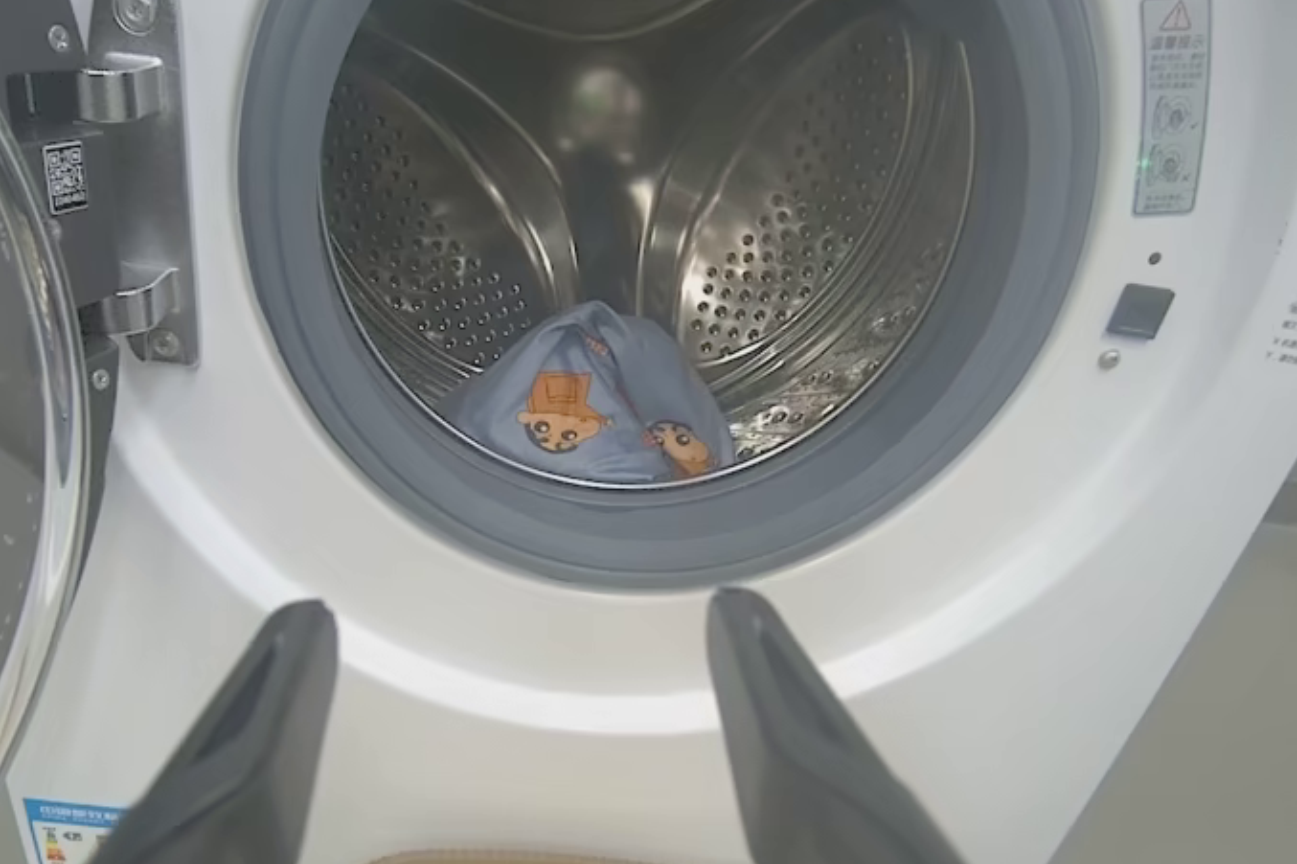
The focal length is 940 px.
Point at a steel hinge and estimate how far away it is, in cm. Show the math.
Position in the image: (100, 112)
Edge pixels: (90, 17), (111, 336)
Apparent span = sqrt((111 - 90)^2 + (336 - 17)^2) = 320 px
Actual span ≈ 10.5 cm
Depth = focal length * actual span / apparent span = 940 * 10.5 / 320 = 30.8 cm
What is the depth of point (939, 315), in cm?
39.4
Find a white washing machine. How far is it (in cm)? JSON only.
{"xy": [1062, 227], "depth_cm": 34.6}
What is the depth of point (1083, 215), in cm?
34.4
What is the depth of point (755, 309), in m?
0.70
